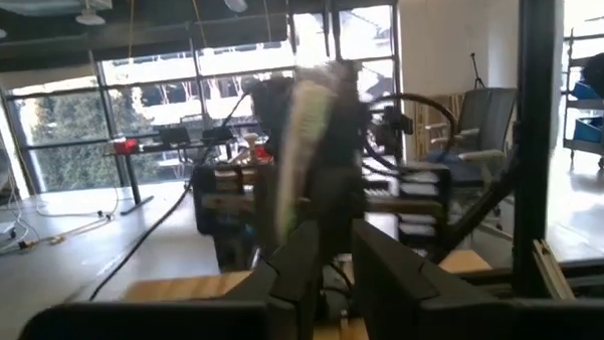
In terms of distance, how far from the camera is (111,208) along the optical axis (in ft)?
13.442

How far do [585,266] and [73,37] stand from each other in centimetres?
545.9

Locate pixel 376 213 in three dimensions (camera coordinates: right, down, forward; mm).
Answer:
(51, 30, 224)

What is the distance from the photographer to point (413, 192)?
0.219 meters

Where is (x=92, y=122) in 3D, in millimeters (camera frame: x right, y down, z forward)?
(-2804, -640, 4389)

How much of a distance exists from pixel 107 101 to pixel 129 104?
322mm

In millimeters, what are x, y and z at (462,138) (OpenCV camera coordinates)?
(1272, -249, 2537)

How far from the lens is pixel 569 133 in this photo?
3.594m

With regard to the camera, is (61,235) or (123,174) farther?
(123,174)

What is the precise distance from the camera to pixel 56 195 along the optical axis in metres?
4.625

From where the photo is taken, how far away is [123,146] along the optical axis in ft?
13.221

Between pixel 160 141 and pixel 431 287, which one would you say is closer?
pixel 431 287

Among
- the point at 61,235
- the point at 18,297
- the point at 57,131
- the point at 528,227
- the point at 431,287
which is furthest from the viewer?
the point at 57,131

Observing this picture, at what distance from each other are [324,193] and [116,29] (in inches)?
198.84

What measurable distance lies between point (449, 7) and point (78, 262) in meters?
4.530

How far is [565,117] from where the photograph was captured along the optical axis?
3.588 metres

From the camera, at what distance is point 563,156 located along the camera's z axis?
11.848 feet

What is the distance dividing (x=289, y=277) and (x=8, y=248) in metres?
4.413

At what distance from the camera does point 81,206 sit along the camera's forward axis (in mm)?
4323

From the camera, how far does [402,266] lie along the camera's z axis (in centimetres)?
7.1

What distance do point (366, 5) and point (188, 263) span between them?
341.5cm

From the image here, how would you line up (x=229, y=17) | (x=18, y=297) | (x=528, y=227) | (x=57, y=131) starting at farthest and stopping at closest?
1. (x=57, y=131)
2. (x=229, y=17)
3. (x=18, y=297)
4. (x=528, y=227)

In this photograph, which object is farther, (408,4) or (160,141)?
(160,141)
